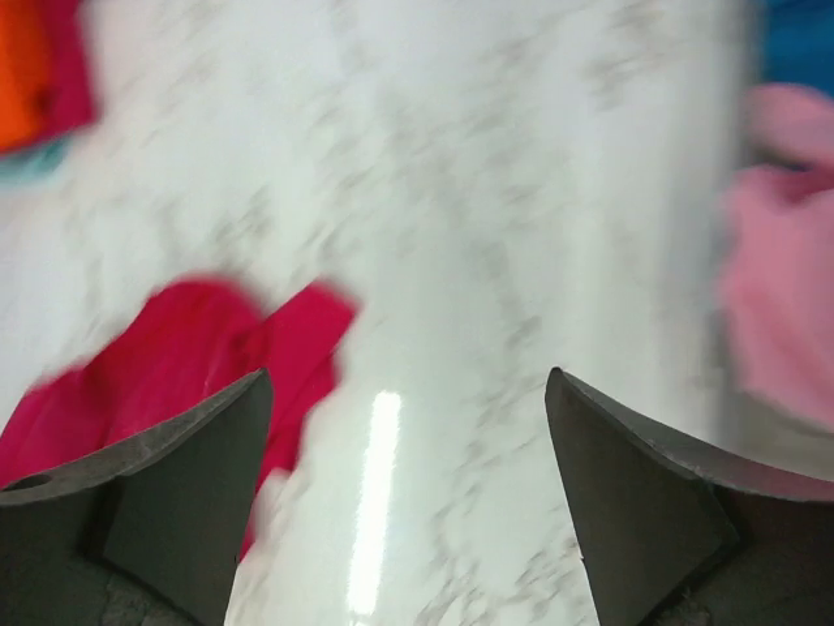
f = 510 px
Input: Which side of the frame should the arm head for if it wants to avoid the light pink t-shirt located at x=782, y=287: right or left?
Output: left
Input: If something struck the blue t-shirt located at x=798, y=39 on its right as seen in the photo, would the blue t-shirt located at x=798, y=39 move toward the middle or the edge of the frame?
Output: the middle
